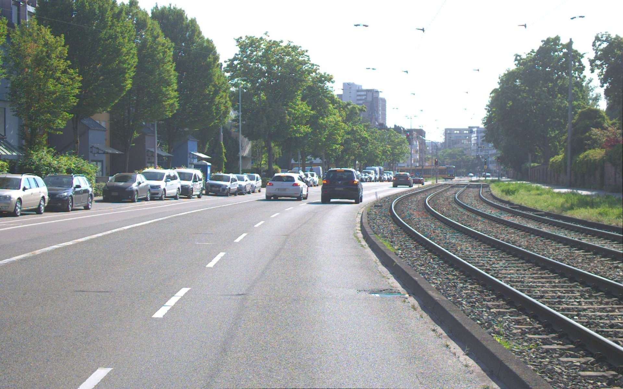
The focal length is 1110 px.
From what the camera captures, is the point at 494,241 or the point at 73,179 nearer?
the point at 494,241

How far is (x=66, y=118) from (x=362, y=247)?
35793 mm

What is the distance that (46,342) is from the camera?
9.62 m

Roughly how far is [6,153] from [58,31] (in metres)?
7.86

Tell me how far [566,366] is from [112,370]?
3554 millimetres

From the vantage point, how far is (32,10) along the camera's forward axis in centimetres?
6353

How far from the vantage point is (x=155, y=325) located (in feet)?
35.2

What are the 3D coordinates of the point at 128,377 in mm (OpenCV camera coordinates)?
(-1319, 1356, 8107)

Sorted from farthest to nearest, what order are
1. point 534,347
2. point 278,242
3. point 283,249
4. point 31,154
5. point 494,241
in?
point 31,154 > point 494,241 > point 278,242 > point 283,249 > point 534,347

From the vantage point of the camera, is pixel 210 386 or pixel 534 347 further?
pixel 534 347

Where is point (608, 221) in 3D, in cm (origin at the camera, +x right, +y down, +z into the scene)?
(810, 83, 3016)

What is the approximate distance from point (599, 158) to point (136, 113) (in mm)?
32342

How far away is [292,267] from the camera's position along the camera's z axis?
56.6 feet

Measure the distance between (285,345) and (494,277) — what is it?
616 cm

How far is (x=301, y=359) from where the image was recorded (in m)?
8.98

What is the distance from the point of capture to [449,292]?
13363 mm

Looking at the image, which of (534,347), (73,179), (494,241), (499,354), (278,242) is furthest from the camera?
(73,179)

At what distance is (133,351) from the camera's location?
9.26 metres

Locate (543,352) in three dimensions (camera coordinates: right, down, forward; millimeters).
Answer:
(2006, 1383, 9546)

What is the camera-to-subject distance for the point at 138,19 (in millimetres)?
62649

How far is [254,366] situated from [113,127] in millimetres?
61644

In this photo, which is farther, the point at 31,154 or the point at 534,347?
the point at 31,154

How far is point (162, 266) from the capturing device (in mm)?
16874
